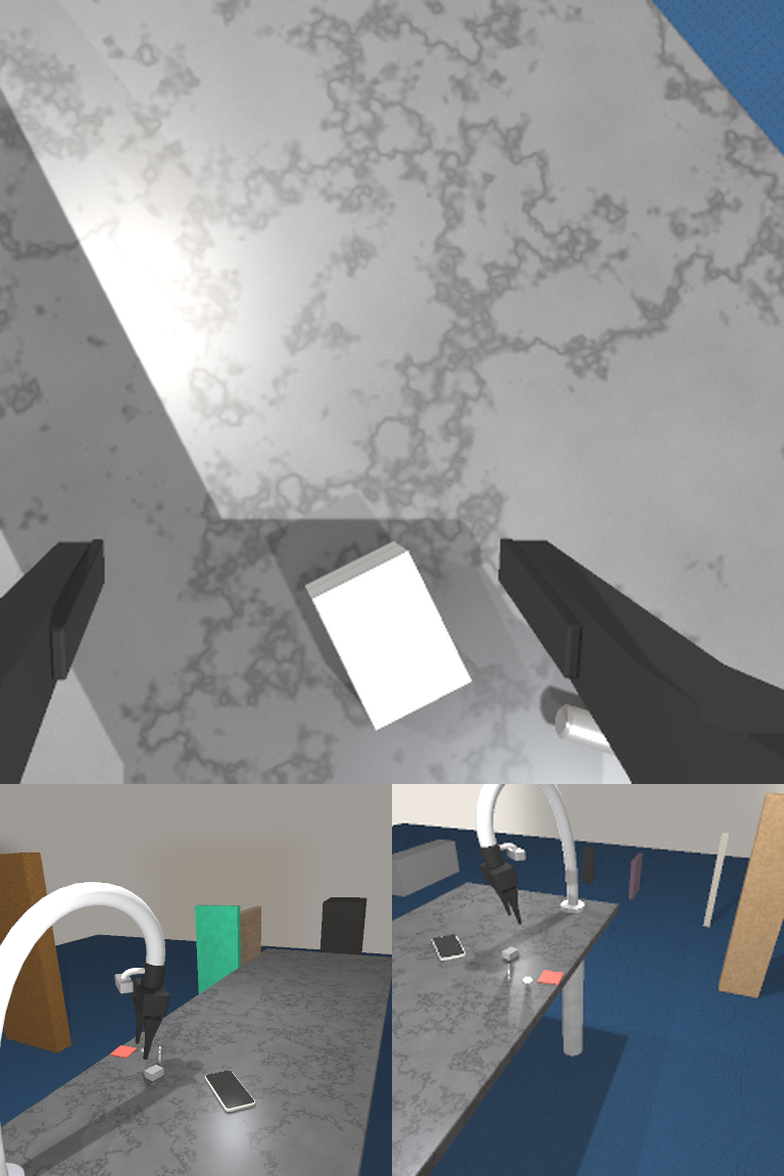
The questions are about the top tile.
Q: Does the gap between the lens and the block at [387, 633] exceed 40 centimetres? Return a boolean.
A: False
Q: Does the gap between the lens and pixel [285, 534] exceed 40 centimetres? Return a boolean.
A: False
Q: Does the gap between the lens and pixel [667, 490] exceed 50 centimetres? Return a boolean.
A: False
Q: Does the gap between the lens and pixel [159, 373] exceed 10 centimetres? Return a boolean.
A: True
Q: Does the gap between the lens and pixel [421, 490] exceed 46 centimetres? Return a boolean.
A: False
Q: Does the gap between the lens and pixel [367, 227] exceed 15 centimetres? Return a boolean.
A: True
